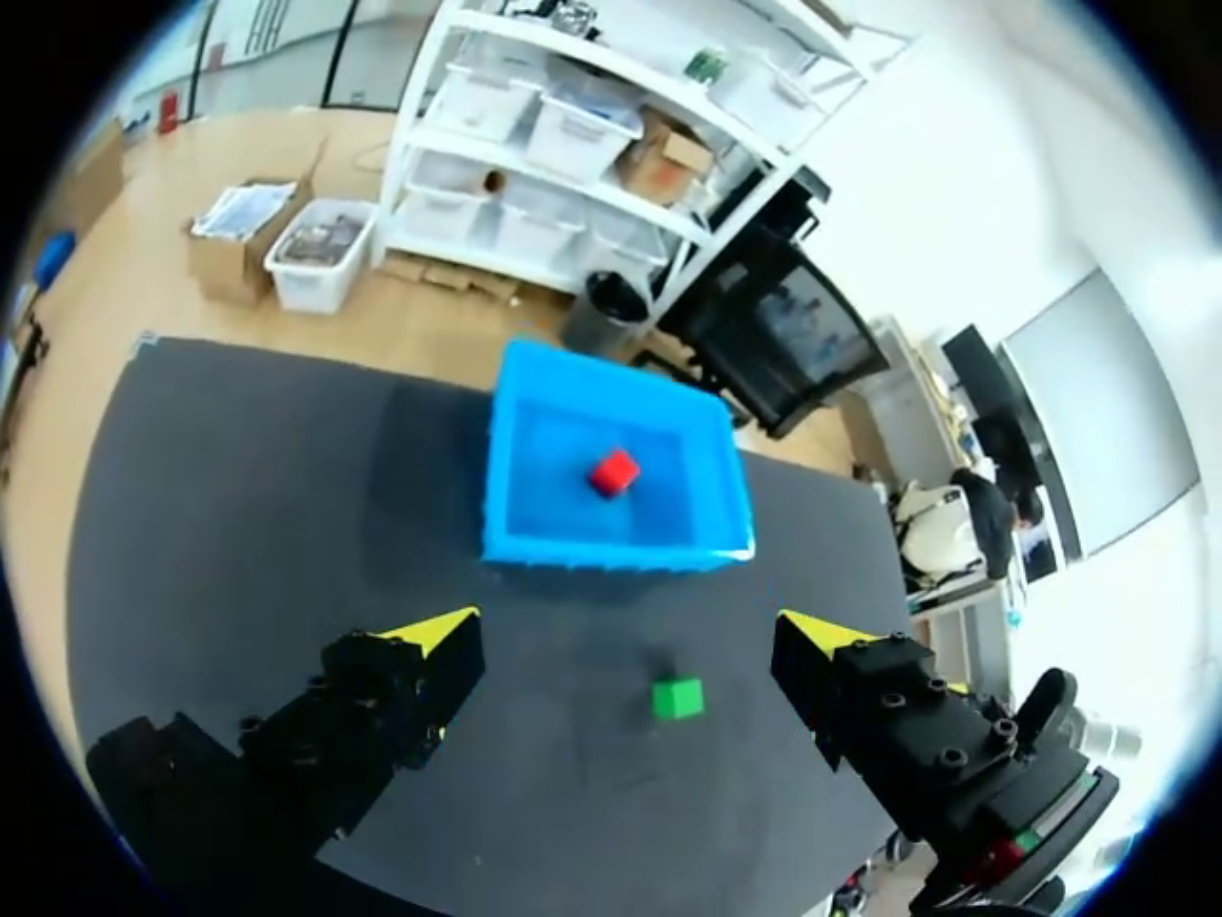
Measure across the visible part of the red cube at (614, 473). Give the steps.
Actual span ~ 4.2 cm
Opposite edges: (598, 491), (631, 457)
Apparent span = sqrt((631 - 598)**2 + (491 - 457)**2) = 47 px
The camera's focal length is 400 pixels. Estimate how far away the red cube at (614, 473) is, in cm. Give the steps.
Distance from the camera = focal length * actual span / apparent span = 400 * 4.2 / 47 = 35.7 cm
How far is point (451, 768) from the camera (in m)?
0.20
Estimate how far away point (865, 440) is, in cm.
263.2
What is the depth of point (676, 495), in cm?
41.2
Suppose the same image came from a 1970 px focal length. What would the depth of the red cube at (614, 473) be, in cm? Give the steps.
Distance from the camera = focal length * actual span / apparent span = 1970 * 4.2 / 47 = 176.0 cm
